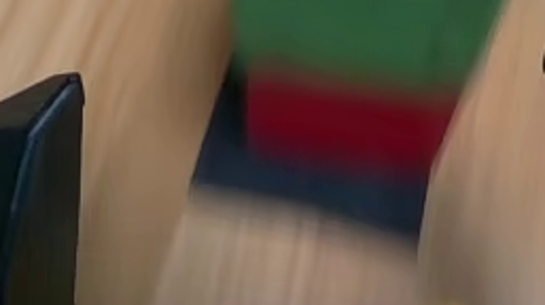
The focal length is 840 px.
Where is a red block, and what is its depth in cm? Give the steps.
Pixel: (302, 117)
Edges: (246, 113), (444, 134)
Span in pixels = sqrt((444 - 246)^2 + (134 - 113)^2) = 199 px
Actual span ≈ 4.0 cm
Distance from the camera = focal length * actual span / span in pixels = 840 * 4.0 / 199 = 16.9 cm
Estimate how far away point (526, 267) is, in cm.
17.0
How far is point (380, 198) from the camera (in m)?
0.179
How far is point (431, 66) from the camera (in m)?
0.141
